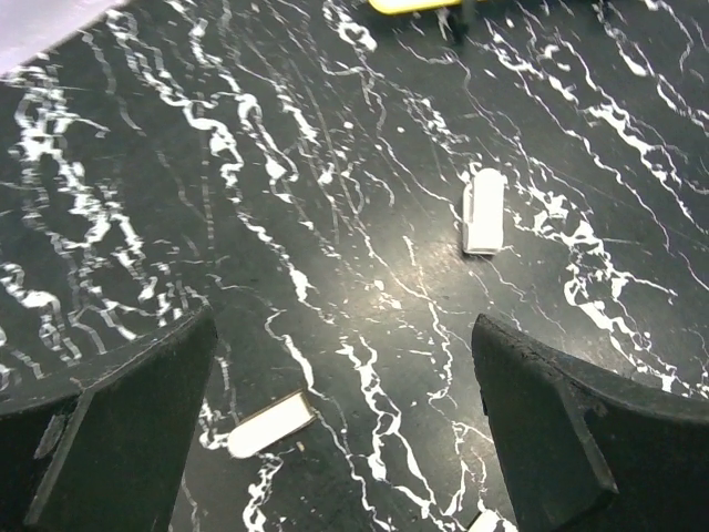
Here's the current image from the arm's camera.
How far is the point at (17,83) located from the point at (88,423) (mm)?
About 511 mm apart.

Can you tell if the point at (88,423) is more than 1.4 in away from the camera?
Yes.

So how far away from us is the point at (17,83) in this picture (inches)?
Close to 17.2 in.

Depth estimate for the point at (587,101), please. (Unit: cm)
About 39.7 cm.

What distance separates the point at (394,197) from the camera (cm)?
38.9 cm.

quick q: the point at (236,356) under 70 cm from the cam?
Yes.

